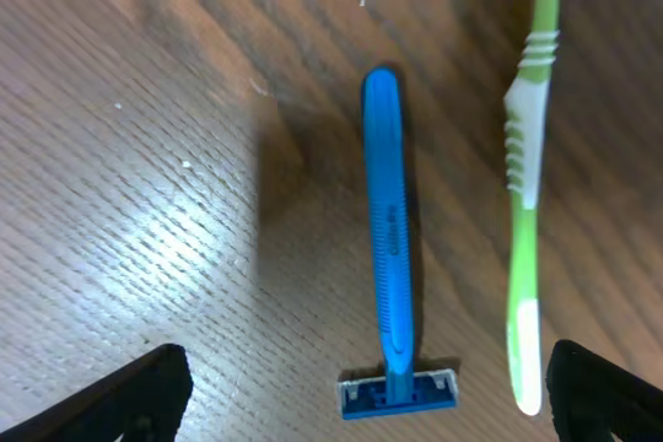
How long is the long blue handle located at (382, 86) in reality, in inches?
4.2 in.
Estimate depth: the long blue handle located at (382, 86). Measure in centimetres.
11.1 cm.
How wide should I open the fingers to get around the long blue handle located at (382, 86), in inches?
0.4 in.
